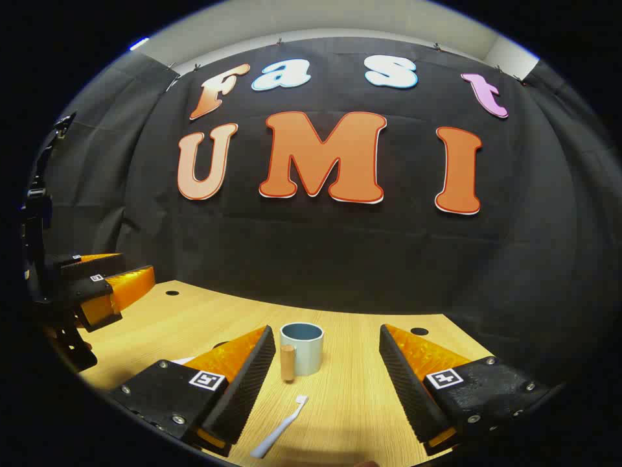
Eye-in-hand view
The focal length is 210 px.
From the camera, how far is the wooden handle seen at 287,363?
Answer: about 24.7 cm
what is distance of the spot at 183,322 to the camera
Answer: about 41.0 cm
Kindly provide the distance between the spot at 183,322 and the wooden handle seen at 287,363.
Answer: about 33.7 cm
